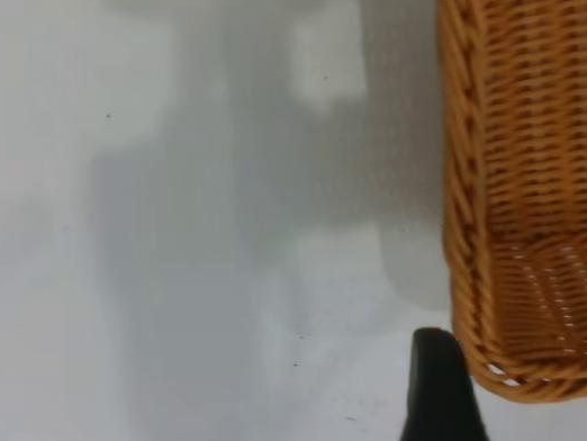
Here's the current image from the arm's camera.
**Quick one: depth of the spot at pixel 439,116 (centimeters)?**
33.0 centimeters

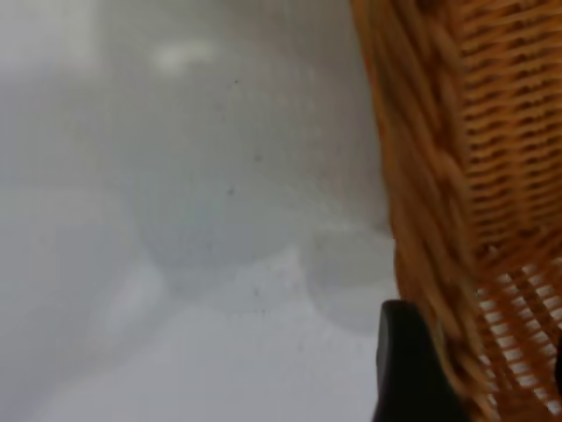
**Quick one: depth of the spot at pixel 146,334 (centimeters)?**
20.8 centimeters

